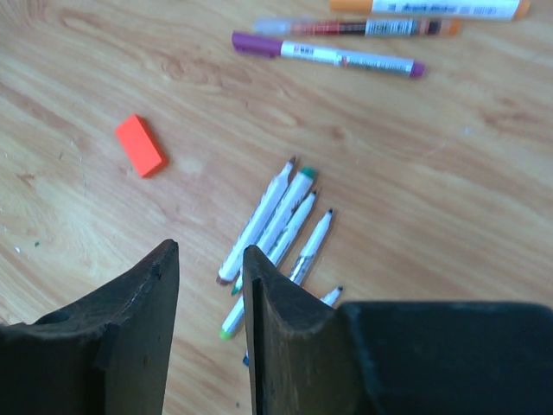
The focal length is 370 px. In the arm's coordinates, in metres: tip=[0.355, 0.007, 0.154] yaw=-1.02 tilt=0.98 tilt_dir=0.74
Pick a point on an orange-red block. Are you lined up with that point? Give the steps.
Orange-red block: pixel (145, 153)
Spot straight below the gripper: (269, 241)
Gap right in the image ≈ -0.100 m
Gap up in the image ≈ 0.073 m
Image right, in the arm's axes = (cos(yaw), sin(yaw)) = (cos(-1.02), sin(-1.02)) = (0.523, -0.852)
Image up, in the arm's axes = (-sin(yaw), cos(yaw)) = (0.852, 0.523)
Move = gap right × image right + gap up × image up = -0.100 × (0.523, -0.852) + 0.073 × (0.852, 0.523) = (0.010, 0.123) m
Target = tip + move = (0.355, 0.007) + (0.010, 0.123) = (0.365, 0.130) m
Length of the move = √(0.010² + 0.123²) = 0.123 m
Lined up (within 0.02 m)? 0.123 ≥ 0.02, so no
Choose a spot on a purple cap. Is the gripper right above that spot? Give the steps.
Purple cap: pixel (250, 43)
Spot straight below the gripper: (269, 241)
Gap right in the image ≈ -0.010 m
Gap up in the image ≈ 0.152 m
Image right, in the arm's axes = (cos(yaw), sin(yaw)) = (cos(-1.02), sin(-1.02)) = (0.523, -0.852)
Image up, in the arm's axes = (-sin(yaw), cos(yaw)) = (0.852, 0.523)
Move = gap right × image right + gap up × image up = -0.010 × (0.523, -0.852) + 0.152 × (0.852, 0.523) = (0.124, 0.088) m
Target = tip + move = (0.355, 0.007) + (0.124, 0.088) = (0.479, 0.095) m
Length of the move = √(0.124² + 0.088²) = 0.152 m
Lined up (within 0.02 m)? 0.152 ≥ 0.02, so no
